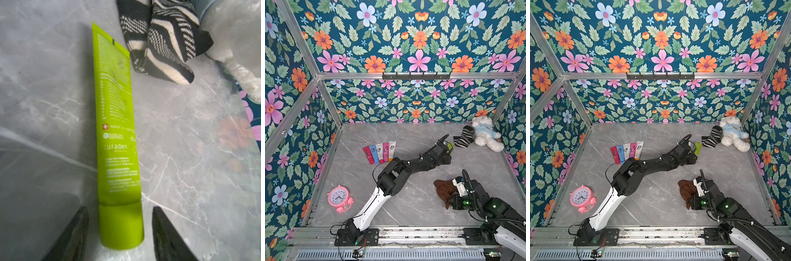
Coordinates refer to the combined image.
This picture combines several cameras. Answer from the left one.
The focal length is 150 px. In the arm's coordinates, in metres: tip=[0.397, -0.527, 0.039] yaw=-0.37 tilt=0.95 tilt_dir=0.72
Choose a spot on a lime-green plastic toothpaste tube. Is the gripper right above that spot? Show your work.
Lime-green plastic toothpaste tube: pixel (117, 135)
Going straight down, the gripper lands at: (123, 213)
Error right in the image ≈ -0.010 m
Error up in the image ≈ 0.045 m
Image right, in the arm's axes = (cos(yaw), sin(yaw)) = (cos(-0.37), sin(-0.37)) = (0.932, -0.362)
Image up, in the arm's axes = (-sin(yaw), cos(yaw)) = (0.362, 0.932)
Move = error right · image right + error up · image up = -0.010 · (0.932, -0.362) + 0.045 · (0.362, 0.932) = (0.007, 0.046) m
Target = tip + move = (0.397, -0.527) + (0.007, 0.046) = (0.404, -0.481) m
Length of the move = √(0.007² + 0.046²) = 0.047 m
Lined up (within 0.02 m)? 0.047 ≥ 0.02, so no
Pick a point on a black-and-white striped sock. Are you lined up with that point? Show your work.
Black-and-white striped sock: pixel (164, 45)
Going straight down, the gripper lands at: (123, 213)
Error right in the image ≈ 0.053 m
Error up in the image ≈ 0.159 m
Image right, in the arm's axes = (cos(yaw), sin(yaw)) = (cos(-0.37), sin(-0.37)) = (0.932, -0.362)
Image up, in the arm's axes = (-sin(yaw), cos(yaw)) = (0.362, 0.932)
Move = error right · image right + error up · image up = 0.053 · (0.932, -0.362) + 0.159 · (0.362, 0.932) = (0.107, 0.129) m
Target = tip + move = (0.397, -0.527) + (0.107, 0.129) = (0.504, -0.398) m
Length of the move = √(0.107² + 0.129²) = 0.168 m
Lined up (within 0.02 m)? 0.168 ≥ 0.02, so no
